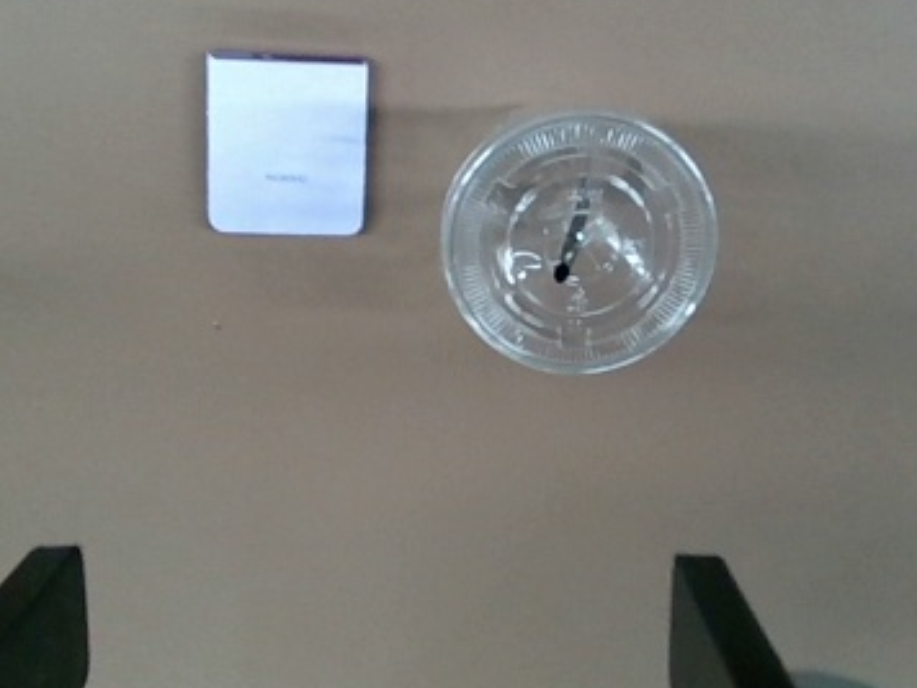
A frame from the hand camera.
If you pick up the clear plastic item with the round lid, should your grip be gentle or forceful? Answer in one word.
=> Gentle
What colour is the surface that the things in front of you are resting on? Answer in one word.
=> Brown
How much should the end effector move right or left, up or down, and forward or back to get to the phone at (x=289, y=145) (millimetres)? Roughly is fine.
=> Left 66 mm, then up 56 mm, then forward 328 mm.
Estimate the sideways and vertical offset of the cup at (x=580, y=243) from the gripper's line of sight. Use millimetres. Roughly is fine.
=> Right 58 mm, then up 26 mm.
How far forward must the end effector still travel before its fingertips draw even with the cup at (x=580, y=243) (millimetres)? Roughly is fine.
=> 202 mm.
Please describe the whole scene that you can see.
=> A clear plastic cup with a round lid and a pale, squarish device that looks like a folded phone are on a plain brown surface. The cup is to the right of the device. Two dark gripper fingers show at the bottom corners, with nothing held between them.
